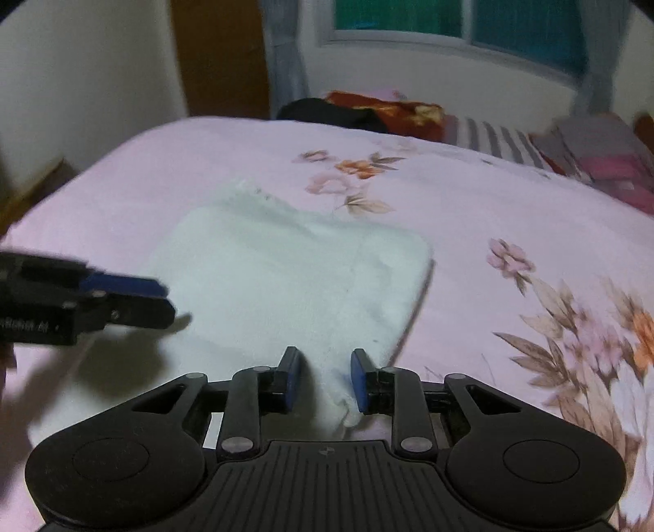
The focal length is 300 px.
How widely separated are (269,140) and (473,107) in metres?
1.510

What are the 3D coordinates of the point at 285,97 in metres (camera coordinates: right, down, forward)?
(-0.249, -1.104, 1.545)

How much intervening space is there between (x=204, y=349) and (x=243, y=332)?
26mm

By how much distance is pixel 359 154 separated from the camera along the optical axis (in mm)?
377

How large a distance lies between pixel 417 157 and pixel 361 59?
1.510 m

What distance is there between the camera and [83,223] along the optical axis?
309 millimetres

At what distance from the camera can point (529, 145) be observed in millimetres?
1150

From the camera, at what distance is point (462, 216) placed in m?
0.279

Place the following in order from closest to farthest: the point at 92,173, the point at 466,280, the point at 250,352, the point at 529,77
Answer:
the point at 250,352 → the point at 466,280 → the point at 92,173 → the point at 529,77

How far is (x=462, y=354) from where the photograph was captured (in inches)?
7.03

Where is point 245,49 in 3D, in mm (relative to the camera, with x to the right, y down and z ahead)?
(-524, -1501, 1474)

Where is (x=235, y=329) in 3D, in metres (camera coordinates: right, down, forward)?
(-0.052, 0.025, 0.166)

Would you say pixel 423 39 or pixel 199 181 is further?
pixel 423 39

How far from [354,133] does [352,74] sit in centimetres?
142.4

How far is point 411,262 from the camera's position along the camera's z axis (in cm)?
18.8

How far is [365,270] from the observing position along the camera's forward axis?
0.180 metres

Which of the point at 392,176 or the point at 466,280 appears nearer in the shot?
the point at 466,280

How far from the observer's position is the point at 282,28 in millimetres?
1260

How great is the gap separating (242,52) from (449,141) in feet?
4.703

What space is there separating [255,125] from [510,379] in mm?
538

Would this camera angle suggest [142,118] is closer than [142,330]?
No

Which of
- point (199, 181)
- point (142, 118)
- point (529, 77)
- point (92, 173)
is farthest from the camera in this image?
point (142, 118)

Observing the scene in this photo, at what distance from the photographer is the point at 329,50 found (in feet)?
4.574
